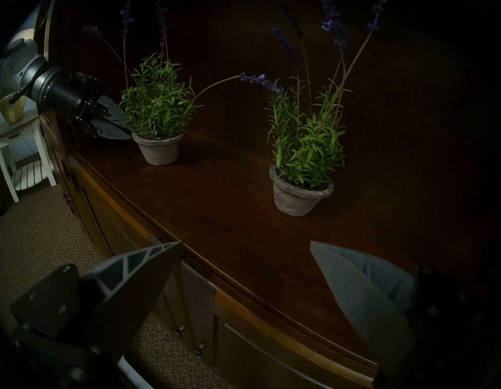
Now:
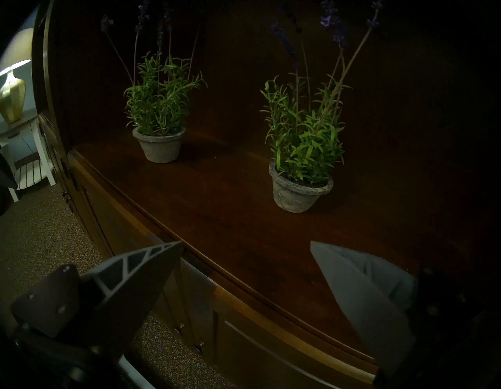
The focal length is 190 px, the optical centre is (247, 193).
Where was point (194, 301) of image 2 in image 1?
[194, 304]
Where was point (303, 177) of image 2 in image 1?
[303, 181]
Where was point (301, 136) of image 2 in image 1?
[301, 140]
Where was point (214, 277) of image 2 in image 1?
[214, 281]
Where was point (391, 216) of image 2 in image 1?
[391, 220]
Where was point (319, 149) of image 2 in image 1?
[320, 153]
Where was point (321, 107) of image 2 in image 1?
[322, 111]
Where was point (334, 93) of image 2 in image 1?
[335, 97]
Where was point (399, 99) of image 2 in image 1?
[400, 102]
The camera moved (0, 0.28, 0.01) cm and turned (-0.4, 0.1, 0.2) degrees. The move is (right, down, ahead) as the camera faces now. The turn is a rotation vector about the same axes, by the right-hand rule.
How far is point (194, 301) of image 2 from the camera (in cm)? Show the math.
Same point in image 1: (194, 304)
Lens distortion: too large to triangulate
Estimated depth ≈ 26.4 cm
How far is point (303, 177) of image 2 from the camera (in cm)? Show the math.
Same point in image 1: (303, 181)
Lens distortion: small
With the camera's turn undone = (303, 181) rotated by (0.4, -0.1, -0.2) degrees = (303, 179)
Disparity in y = 179 − 177 = 2 px, too small to triangulate
Estimated depth ≈ 26.4 cm
